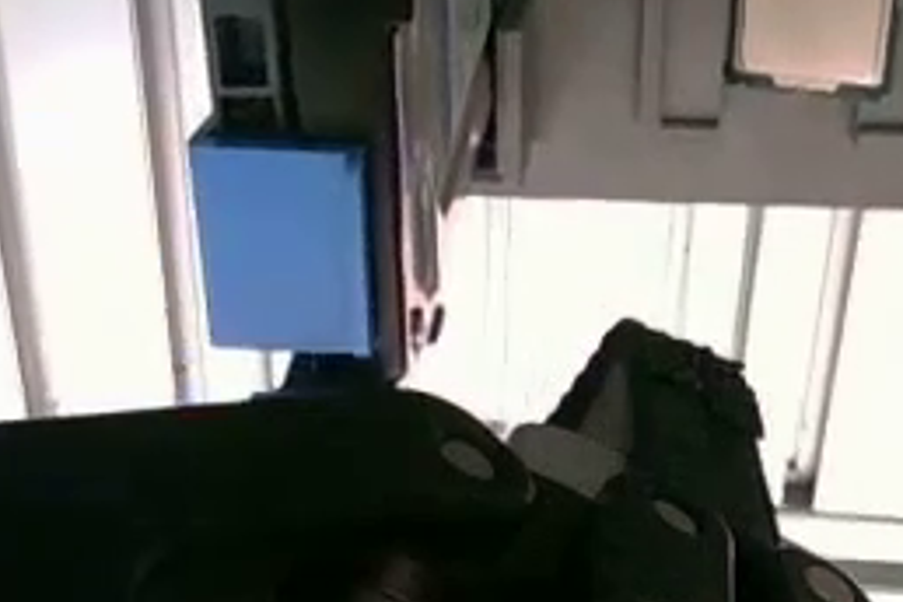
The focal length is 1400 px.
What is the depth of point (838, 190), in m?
0.317
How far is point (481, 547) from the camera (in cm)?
10.8
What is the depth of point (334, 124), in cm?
16.2
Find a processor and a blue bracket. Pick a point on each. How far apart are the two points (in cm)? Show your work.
Processor: at (820, 5), depth ≈ 28.6 cm
Blue bracket: at (288, 243), depth ≈ 16.6 cm
Offset across the image ≈ 11.1 cm
Depth offset = 28.6 − 16.6 = 12.0 cm
Total distance = √(offset across the image² + depth offset²) = √(11.1² + 12.0²) = 16.3 cm
